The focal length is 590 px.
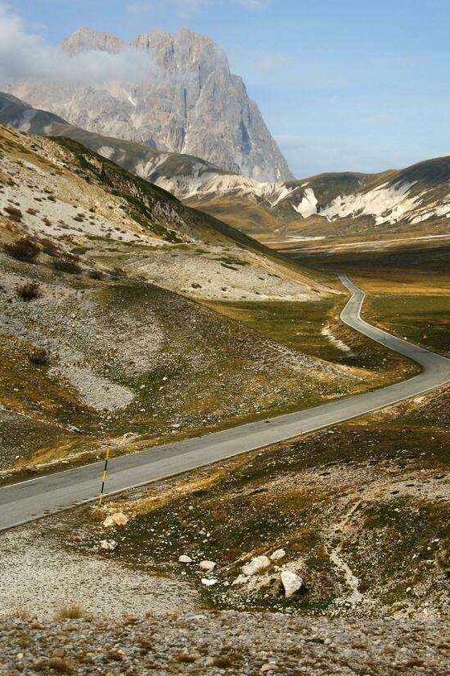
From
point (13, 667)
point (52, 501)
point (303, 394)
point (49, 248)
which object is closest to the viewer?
point (13, 667)

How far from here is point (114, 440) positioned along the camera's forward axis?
120 feet

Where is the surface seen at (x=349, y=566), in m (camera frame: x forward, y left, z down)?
(17.74, -3.70, 6.79)

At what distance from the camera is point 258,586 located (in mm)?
17648

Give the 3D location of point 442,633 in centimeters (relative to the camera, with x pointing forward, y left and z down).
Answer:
(1388, -504, 685)

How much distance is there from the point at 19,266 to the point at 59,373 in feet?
58.7

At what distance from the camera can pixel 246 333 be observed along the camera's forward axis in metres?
55.8

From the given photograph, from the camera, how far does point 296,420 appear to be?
39230 millimetres

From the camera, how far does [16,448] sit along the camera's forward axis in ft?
108

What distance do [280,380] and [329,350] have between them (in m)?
22.0

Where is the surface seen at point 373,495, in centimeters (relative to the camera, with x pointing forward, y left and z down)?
(2115, -527, 558)

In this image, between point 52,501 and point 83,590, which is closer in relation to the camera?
point 83,590

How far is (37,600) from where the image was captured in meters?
16.5

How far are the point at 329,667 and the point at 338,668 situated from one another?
7.4 inches

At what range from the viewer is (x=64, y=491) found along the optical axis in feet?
88.5

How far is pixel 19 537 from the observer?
21.6 meters

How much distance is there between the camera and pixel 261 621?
15374 millimetres

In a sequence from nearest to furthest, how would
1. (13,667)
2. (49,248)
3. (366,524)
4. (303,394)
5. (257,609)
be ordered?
(13,667), (257,609), (366,524), (303,394), (49,248)

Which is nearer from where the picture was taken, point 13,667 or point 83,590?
point 13,667

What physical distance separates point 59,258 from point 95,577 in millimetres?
53645

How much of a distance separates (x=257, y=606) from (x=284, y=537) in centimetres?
357

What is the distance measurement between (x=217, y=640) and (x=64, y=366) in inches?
1422

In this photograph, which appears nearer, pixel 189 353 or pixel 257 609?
pixel 257 609
